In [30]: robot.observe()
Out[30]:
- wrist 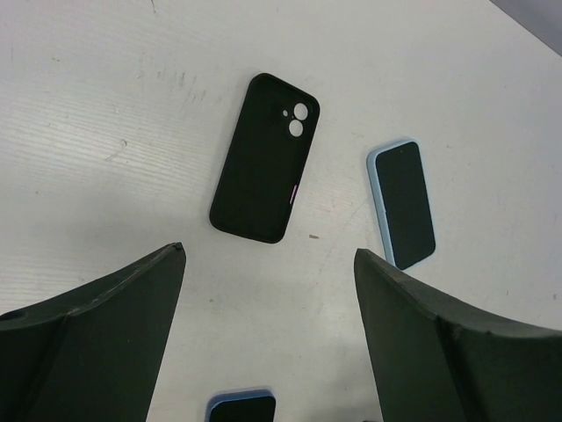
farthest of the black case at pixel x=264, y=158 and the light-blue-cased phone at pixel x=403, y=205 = light-blue-cased phone
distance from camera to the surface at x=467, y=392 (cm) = 6.1
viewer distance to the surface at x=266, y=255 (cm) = 34.5
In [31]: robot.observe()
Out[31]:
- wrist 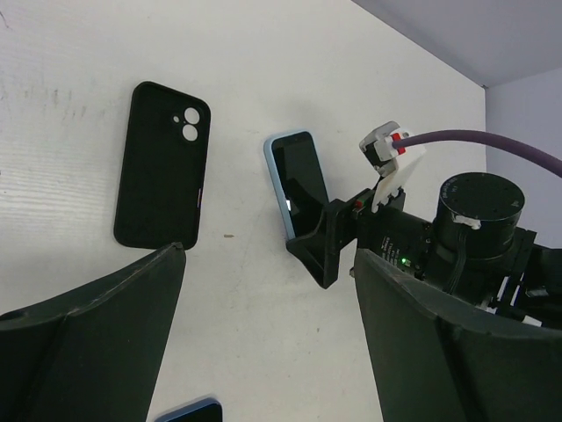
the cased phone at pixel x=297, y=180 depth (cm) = 42.3
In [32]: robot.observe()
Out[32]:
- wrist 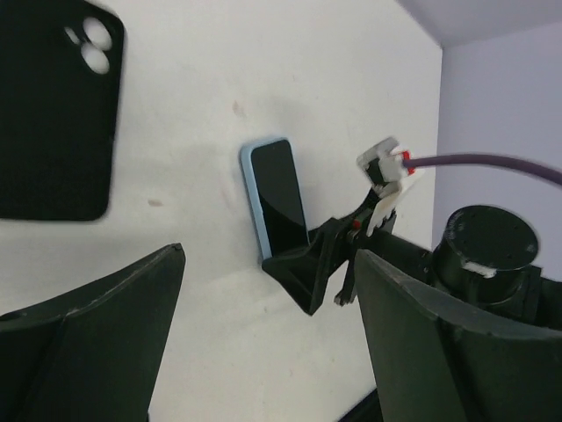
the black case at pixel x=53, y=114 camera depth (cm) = 22.3
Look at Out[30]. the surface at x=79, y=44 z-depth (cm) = 26.0
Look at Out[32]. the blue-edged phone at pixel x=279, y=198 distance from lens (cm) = 38.5
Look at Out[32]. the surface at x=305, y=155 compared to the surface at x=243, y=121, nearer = surface at x=243, y=121
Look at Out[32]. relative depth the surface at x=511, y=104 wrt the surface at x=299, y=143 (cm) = 32.4
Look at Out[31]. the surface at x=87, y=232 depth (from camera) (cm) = 28.7
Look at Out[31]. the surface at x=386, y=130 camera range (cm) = 31.0
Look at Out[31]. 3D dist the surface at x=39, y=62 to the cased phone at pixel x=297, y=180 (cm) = 27.3
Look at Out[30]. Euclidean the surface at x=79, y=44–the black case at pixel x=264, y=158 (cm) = 17.2
